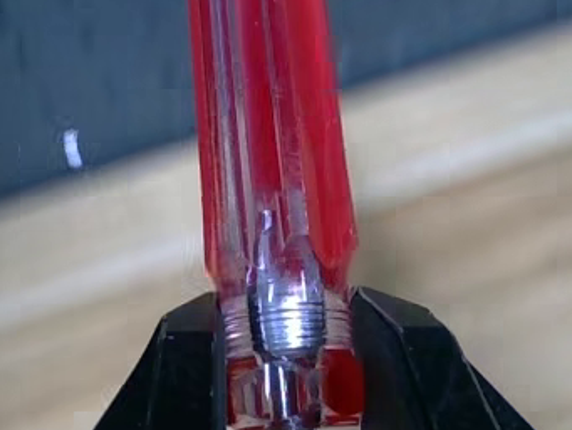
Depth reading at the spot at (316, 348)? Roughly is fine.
89 mm
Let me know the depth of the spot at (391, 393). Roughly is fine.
79 mm
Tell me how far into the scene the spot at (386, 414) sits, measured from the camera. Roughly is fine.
80 mm
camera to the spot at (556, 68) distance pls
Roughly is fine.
292 mm
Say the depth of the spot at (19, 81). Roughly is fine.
252 mm
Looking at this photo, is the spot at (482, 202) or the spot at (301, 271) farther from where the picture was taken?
The spot at (482, 202)
